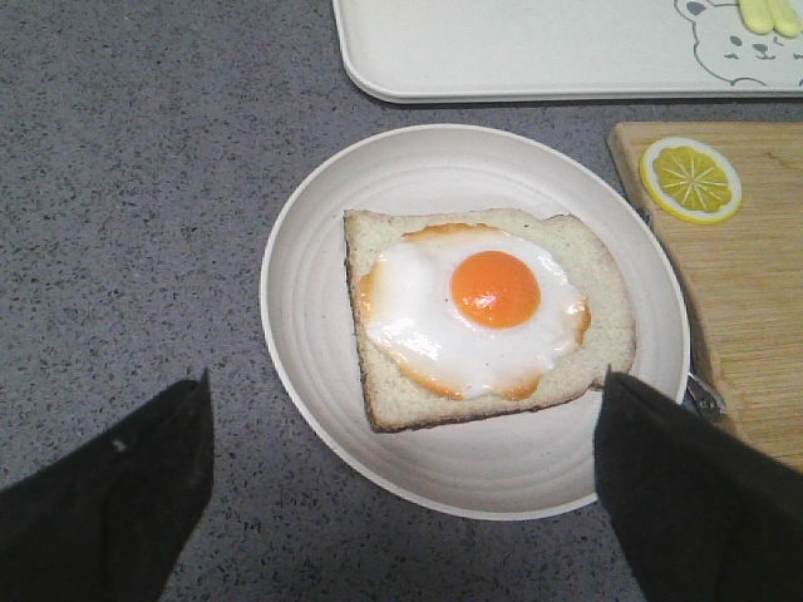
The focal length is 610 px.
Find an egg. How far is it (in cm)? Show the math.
Location: (474, 310)
Edges: (401, 240), (541, 375)
Apparent size = √((541 - 401)² + (375 - 240)²) = 194 px
Actual size ≈ 8.9 cm
Depth = focal length × actual size / apparent size = 610 × 8.9 / 194 = 28.0 cm
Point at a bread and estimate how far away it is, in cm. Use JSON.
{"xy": [399, 404], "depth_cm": 26.1}
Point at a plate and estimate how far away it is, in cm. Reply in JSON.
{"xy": [520, 467], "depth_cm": 26.8}
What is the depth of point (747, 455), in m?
0.08
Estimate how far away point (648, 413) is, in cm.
8.9
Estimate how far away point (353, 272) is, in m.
0.28
